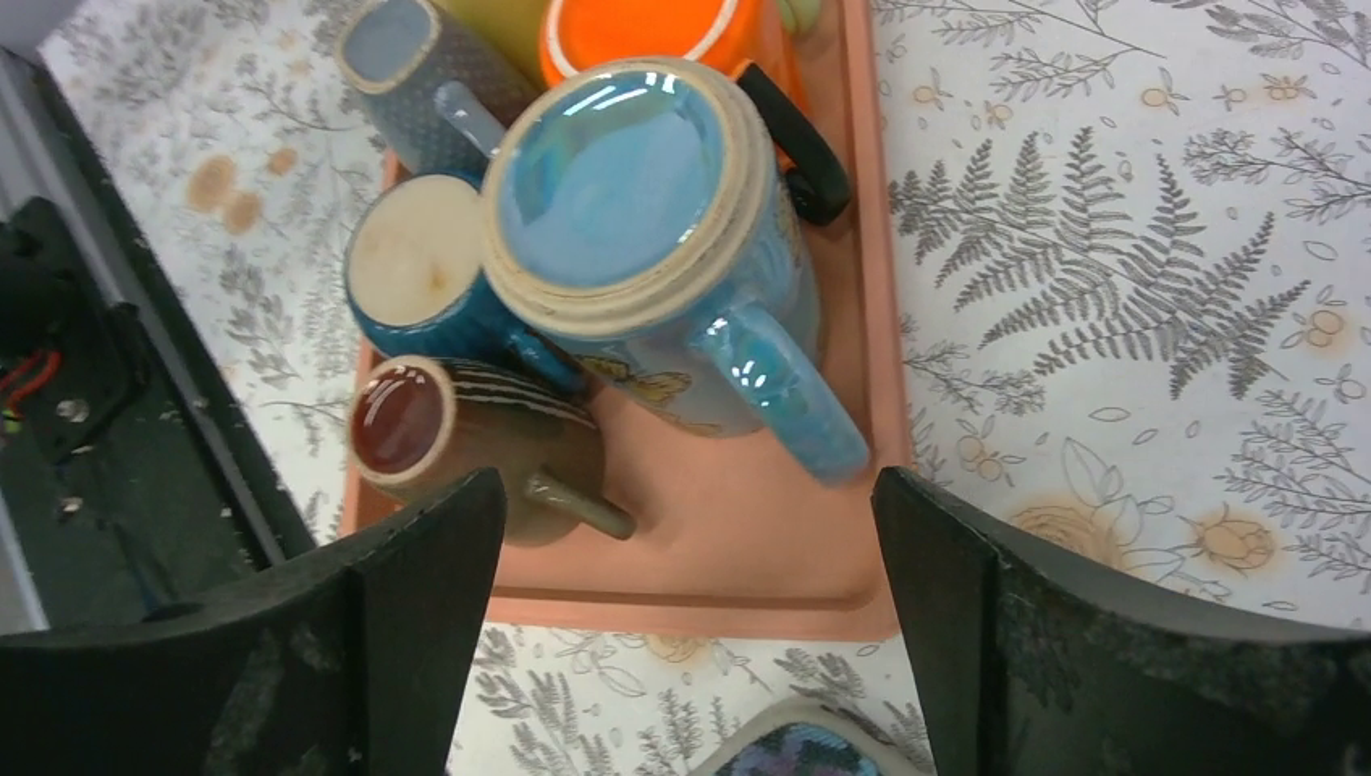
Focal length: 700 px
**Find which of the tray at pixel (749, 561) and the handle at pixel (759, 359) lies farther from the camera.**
The tray

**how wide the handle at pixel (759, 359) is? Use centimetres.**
About 2 centimetres

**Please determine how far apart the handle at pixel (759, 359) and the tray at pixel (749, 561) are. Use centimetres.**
About 11 centimetres

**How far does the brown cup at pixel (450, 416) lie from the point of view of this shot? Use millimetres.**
About 212 millimetres

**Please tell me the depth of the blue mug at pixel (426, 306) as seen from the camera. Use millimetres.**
About 255 millimetres

